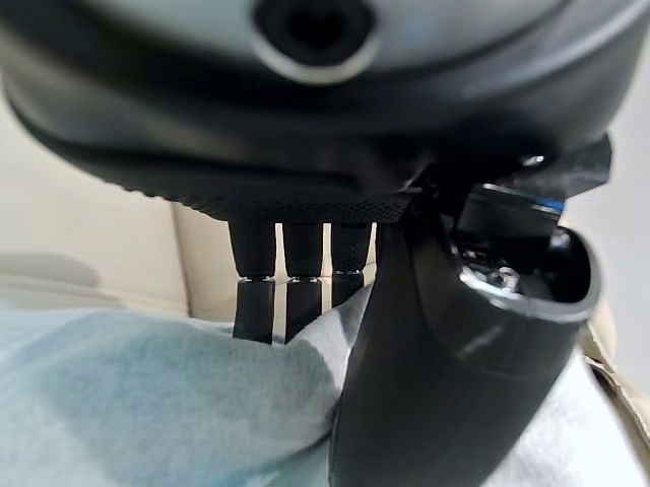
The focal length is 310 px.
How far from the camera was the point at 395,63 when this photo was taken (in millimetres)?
48

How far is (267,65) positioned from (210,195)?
1.42 inches

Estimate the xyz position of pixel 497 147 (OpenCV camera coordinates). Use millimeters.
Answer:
(32, -22, 62)

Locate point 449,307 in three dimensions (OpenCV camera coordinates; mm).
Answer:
(25, 12, 70)

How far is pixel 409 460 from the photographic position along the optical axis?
8.8 centimetres

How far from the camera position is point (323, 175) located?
0.07 m

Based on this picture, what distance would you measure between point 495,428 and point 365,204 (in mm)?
66

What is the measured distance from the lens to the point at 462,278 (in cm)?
6.9

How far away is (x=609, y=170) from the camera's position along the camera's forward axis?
73mm

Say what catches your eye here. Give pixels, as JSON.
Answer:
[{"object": "grey cloth", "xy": [152, 407]}]

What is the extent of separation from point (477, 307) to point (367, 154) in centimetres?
4.0

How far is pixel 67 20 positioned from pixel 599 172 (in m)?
0.10

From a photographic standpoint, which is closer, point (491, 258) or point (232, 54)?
point (232, 54)

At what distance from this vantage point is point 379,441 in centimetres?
9.3

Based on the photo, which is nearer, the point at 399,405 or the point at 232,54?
the point at 232,54

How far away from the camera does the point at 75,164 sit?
0.207 feet

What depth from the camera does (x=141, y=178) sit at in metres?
0.07
